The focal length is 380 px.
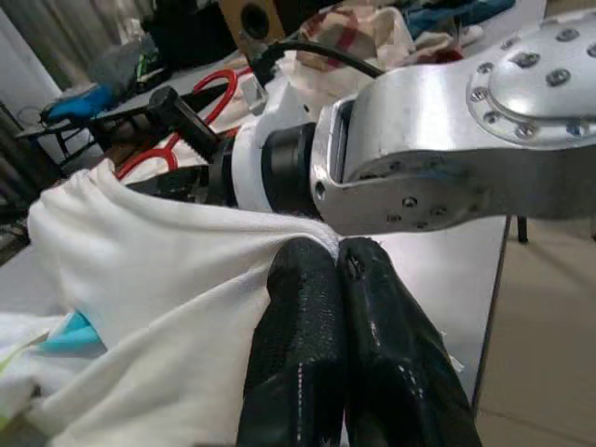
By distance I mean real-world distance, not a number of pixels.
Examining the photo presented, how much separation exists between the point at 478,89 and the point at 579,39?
0.098 feet

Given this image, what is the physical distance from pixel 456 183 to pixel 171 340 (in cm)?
10.8

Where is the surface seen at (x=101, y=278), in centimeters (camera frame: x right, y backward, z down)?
(-8.9, -16.5, 2.4)

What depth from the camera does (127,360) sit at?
12.8 centimetres

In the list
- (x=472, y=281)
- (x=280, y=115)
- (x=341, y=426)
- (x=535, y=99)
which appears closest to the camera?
(x=341, y=426)

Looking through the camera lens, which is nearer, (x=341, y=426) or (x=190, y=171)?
(x=341, y=426)

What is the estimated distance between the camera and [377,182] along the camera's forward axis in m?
0.133

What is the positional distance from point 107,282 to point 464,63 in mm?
168

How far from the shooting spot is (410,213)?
0.479 ft

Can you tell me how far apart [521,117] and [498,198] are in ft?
0.101

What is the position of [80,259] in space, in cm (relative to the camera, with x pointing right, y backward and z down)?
(-10.6, -17.8, 1.7)

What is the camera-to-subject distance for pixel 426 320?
67mm

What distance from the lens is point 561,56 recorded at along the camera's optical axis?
0.113 meters

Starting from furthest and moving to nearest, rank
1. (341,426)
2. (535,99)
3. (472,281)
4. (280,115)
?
(472,281), (280,115), (535,99), (341,426)

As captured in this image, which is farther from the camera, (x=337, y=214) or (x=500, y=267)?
(x=500, y=267)

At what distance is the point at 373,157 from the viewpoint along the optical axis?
5.03 inches

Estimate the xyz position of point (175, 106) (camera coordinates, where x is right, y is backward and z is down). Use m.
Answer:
(-0.058, -0.171, -0.054)

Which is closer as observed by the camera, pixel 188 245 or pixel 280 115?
pixel 188 245

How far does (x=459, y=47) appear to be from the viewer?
53.6 cm

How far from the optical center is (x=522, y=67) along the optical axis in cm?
11.9

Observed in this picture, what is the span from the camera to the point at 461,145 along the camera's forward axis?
0.118 metres

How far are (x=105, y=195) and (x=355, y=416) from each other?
0.532ft

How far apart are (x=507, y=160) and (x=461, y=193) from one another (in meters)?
0.020
